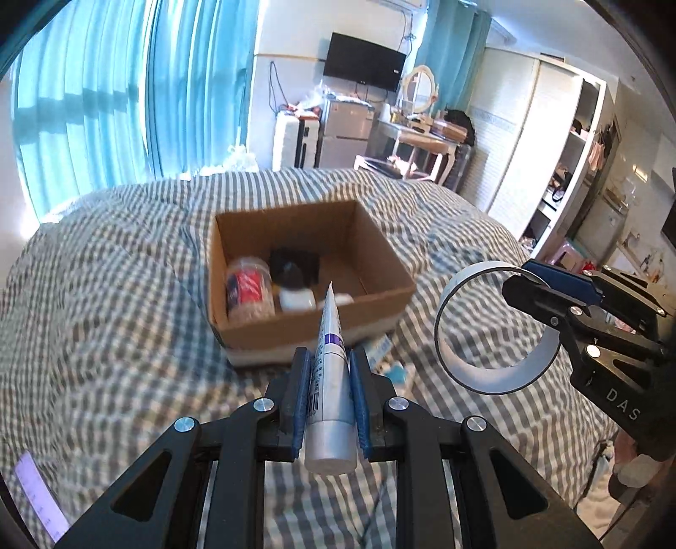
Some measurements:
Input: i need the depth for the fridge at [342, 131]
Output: The fridge at [342, 131] appears at a camera distance of 176.6 centimetres.
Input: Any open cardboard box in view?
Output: Yes
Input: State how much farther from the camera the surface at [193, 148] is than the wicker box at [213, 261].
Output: I can't find the wicker box in this picture.
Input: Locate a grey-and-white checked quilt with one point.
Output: [105, 296]
